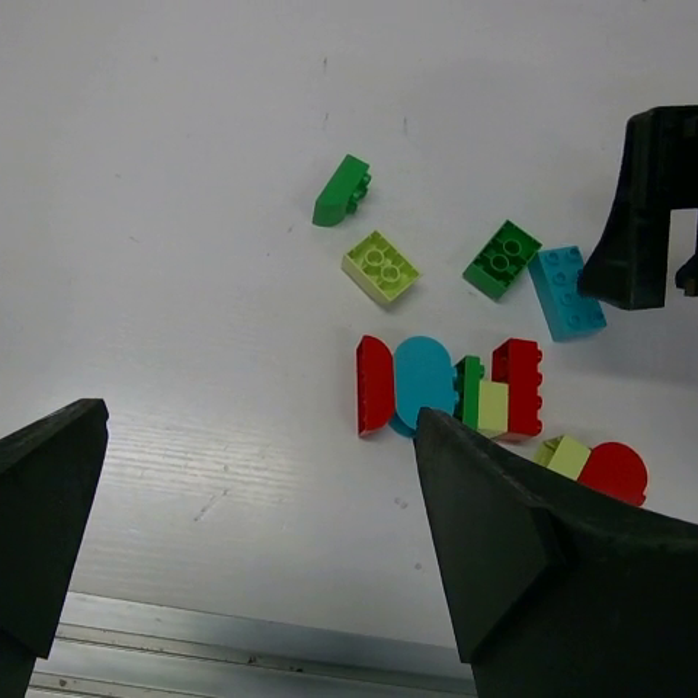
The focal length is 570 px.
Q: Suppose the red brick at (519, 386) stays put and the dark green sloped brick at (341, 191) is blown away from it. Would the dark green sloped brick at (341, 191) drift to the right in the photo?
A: No.
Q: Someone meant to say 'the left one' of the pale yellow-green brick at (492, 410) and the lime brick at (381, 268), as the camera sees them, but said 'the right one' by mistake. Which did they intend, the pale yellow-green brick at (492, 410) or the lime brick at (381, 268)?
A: The lime brick.
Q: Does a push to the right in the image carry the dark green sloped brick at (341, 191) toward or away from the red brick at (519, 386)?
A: Toward.
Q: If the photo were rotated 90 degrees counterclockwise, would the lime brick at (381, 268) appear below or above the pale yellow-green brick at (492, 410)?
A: Below.
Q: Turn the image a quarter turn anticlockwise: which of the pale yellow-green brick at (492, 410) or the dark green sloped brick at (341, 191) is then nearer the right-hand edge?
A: The pale yellow-green brick.
